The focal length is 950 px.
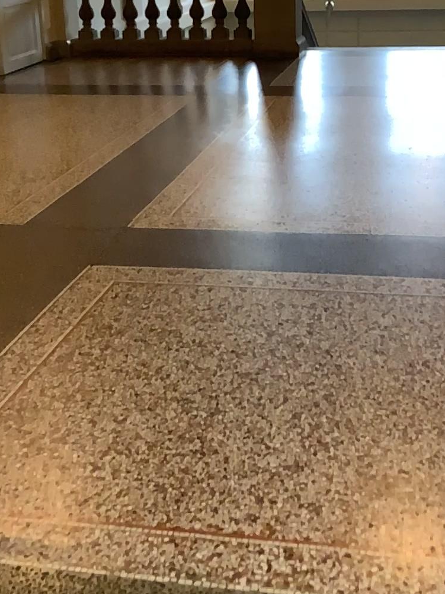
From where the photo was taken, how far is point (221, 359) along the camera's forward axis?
11.0 feet

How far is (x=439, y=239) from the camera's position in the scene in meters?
4.44

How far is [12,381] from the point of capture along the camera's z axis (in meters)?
3.27

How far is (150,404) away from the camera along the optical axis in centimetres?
309

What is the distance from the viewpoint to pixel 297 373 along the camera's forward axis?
10.7 feet

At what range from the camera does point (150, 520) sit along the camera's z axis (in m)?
2.52

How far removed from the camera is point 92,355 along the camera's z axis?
344 centimetres

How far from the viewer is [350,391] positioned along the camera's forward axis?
3125 millimetres

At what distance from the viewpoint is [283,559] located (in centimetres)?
235
